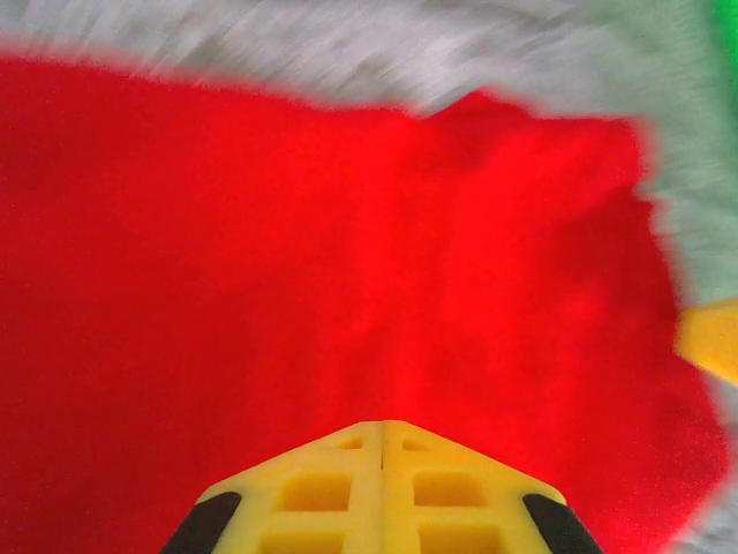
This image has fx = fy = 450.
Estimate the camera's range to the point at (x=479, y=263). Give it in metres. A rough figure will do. Approximately 0.18 m
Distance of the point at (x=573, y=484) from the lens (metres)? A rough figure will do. Approximately 0.18 m
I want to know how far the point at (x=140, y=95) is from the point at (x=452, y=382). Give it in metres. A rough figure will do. Approximately 0.14 m
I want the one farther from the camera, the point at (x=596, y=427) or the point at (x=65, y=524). The point at (x=596, y=427)
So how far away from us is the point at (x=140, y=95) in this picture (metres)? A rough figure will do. Approximately 0.13 m
